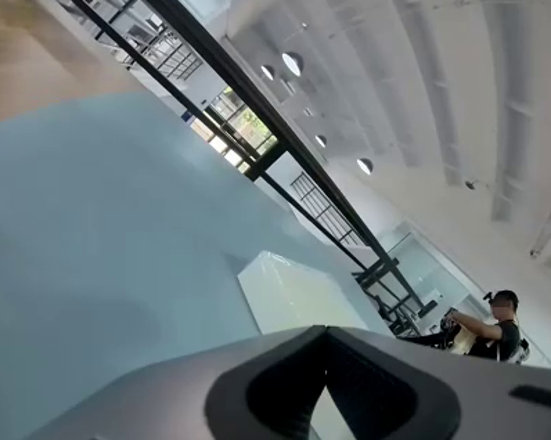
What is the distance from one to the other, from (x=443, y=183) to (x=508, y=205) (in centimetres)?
166.5

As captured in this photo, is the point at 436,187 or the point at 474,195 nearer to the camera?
the point at 474,195

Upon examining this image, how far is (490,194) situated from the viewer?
260.3 centimetres

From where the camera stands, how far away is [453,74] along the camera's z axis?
6.390 feet

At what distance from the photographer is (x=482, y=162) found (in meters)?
2.456

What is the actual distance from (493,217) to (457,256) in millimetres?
1140

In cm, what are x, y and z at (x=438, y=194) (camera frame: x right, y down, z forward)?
(373.1, -65.4, 390.6)

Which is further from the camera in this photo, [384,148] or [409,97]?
[384,148]

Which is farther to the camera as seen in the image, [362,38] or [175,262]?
[362,38]

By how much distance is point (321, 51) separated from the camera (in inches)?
147.71

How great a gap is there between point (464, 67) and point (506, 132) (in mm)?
1081

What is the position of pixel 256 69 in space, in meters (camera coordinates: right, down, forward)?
(-0.731, -4.419, 5.592)

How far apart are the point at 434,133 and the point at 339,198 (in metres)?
3.728

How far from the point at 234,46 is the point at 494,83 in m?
6.310

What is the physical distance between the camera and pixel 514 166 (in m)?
1.832

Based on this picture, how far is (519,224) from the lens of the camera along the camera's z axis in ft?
7.287

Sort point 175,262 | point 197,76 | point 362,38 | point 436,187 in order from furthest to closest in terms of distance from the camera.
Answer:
point 197,76 > point 436,187 > point 362,38 > point 175,262

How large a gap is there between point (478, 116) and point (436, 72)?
948mm

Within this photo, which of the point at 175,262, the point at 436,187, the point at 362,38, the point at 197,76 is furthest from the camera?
the point at 197,76

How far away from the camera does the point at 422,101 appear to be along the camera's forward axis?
290.8 centimetres

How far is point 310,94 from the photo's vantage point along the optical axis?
517.5 cm

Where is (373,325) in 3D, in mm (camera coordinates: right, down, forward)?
(370, 425, 704)

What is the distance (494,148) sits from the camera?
2061mm
